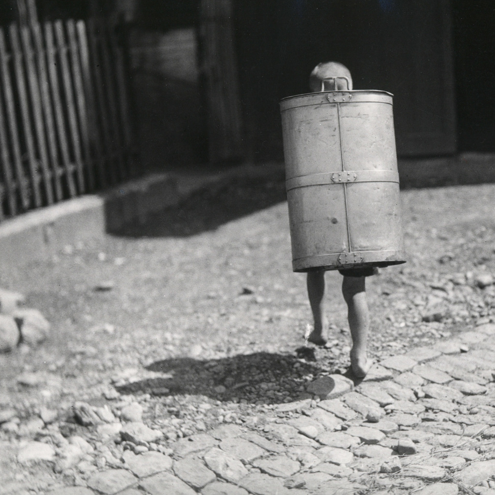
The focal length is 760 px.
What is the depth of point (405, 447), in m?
3.28
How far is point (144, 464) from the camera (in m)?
3.20
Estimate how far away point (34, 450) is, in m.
3.33
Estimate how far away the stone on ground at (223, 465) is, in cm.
318.4
